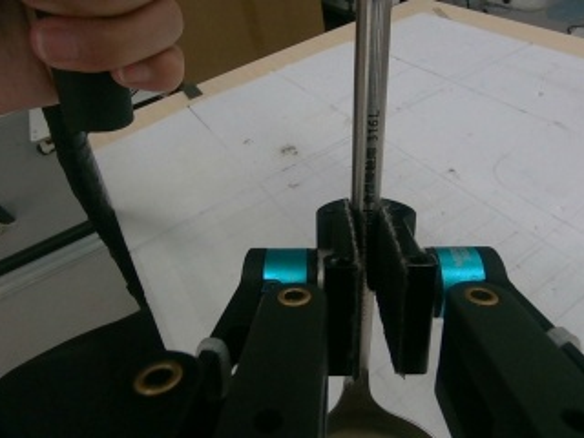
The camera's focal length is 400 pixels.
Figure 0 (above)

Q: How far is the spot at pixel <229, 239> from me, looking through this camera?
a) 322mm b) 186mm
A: a) 322mm
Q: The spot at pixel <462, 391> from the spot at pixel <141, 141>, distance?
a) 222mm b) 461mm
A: b) 461mm
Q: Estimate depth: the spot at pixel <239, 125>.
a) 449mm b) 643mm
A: a) 449mm
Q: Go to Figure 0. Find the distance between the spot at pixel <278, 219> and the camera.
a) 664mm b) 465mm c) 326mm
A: c) 326mm
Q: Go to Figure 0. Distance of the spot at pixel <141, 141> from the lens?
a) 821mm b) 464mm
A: b) 464mm
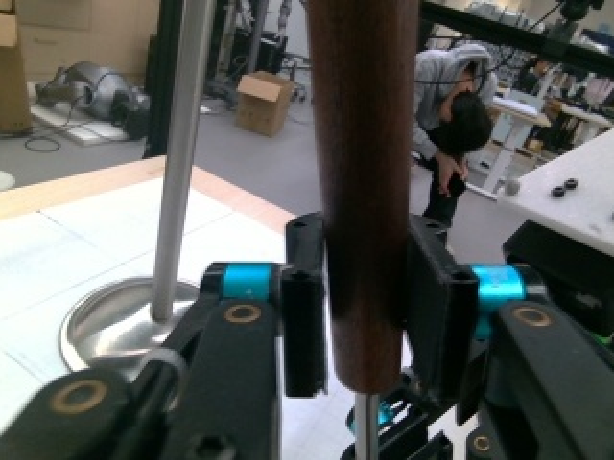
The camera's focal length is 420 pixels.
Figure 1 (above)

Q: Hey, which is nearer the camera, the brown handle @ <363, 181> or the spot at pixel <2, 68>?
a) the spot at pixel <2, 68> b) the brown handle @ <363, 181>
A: b) the brown handle @ <363, 181>
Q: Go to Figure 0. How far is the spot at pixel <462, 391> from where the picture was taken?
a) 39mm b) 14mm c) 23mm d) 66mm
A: d) 66mm
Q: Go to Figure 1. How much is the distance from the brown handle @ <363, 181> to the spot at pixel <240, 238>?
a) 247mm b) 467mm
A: b) 467mm
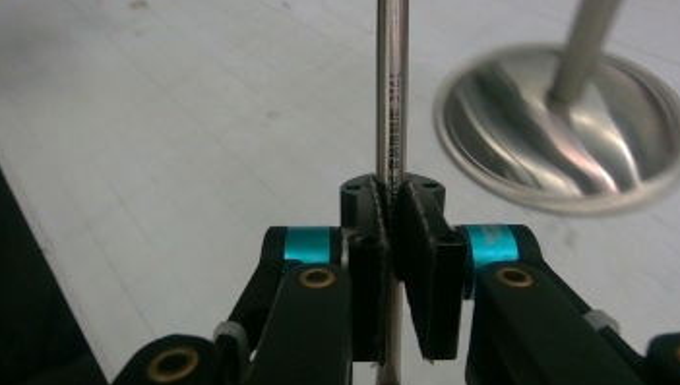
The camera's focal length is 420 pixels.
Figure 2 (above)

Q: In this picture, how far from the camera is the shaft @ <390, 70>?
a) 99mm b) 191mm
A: a) 99mm
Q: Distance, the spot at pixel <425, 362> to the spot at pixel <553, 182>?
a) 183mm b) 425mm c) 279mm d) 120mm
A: d) 120mm
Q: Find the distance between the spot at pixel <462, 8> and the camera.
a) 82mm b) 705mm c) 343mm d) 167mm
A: c) 343mm
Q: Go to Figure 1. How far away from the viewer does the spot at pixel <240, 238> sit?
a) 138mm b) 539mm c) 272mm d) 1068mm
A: b) 539mm
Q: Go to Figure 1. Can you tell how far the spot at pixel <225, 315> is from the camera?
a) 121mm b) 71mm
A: b) 71mm
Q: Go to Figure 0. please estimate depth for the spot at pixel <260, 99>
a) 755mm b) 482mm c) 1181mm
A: b) 482mm
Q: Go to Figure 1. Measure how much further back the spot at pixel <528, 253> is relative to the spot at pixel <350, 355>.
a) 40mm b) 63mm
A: a) 40mm
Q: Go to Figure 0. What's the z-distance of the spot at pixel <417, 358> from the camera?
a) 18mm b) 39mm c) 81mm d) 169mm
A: c) 81mm
